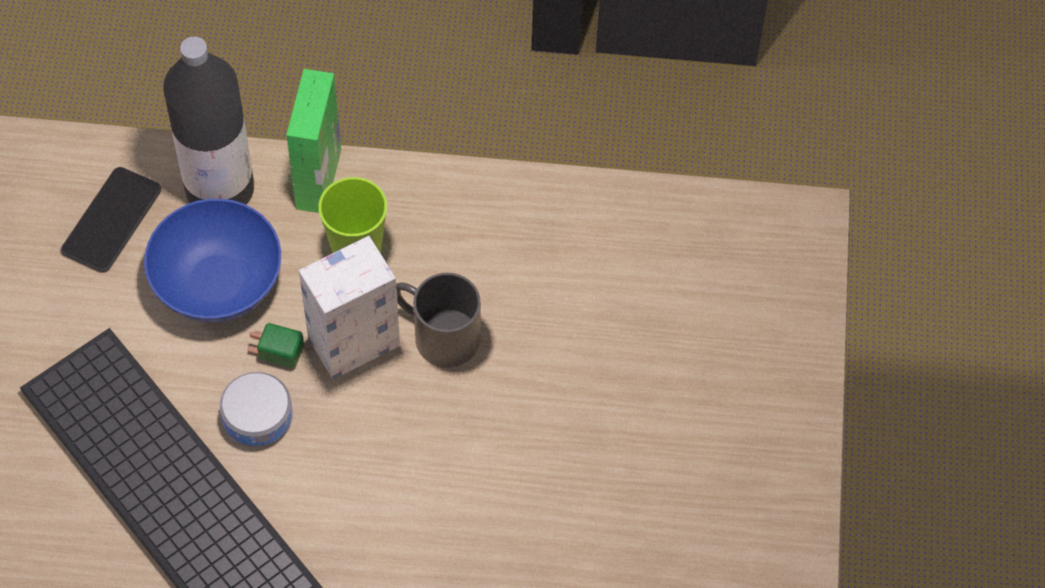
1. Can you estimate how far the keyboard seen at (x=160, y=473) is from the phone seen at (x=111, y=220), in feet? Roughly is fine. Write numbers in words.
One foot.
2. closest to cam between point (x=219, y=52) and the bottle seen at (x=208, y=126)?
The bottle seen at (x=208, y=126).
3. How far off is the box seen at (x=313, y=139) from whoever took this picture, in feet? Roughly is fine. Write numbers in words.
Nine feet.
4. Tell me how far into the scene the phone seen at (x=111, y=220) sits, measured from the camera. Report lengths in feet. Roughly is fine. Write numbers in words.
Ten feet.
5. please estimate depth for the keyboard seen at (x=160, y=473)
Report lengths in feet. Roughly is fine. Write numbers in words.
Nine feet.
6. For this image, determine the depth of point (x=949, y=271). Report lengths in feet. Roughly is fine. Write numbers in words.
Thirteen feet.
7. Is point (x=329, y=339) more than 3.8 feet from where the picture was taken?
Yes.
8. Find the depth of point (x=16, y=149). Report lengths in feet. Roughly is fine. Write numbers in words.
Ten feet.
